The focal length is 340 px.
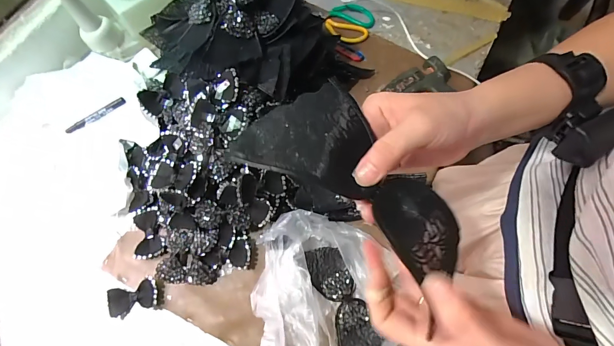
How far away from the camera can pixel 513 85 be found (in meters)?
0.286

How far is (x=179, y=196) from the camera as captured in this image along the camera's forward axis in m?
0.567

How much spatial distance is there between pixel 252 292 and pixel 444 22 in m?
0.722

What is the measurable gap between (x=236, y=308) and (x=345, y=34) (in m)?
0.616

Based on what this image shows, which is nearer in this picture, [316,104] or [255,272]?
[316,104]

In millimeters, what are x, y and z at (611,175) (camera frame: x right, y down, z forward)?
(243, 2, 274)

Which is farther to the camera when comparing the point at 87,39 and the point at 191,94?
the point at 87,39

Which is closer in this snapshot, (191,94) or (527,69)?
(527,69)

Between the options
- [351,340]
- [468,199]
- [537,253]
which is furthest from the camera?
[351,340]

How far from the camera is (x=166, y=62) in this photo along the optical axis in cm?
63.0

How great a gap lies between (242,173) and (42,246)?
407mm

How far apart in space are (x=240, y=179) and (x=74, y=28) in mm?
515

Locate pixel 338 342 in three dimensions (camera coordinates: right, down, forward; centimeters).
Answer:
(5.2, 28.0, 56.5)

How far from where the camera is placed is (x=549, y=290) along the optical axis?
0.319 metres

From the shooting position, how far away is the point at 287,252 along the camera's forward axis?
1.926 ft

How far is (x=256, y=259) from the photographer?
0.614 m

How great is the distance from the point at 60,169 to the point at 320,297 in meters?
0.559

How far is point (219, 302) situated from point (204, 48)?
43.8cm

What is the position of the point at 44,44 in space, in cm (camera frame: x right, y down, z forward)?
(-52.9, -25.8, 69.0)

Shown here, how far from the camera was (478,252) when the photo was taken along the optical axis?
16.85 inches

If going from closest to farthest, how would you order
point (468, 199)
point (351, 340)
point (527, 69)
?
point (527, 69)
point (468, 199)
point (351, 340)

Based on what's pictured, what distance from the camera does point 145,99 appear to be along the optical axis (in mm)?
605

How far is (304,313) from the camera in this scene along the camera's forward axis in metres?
0.540
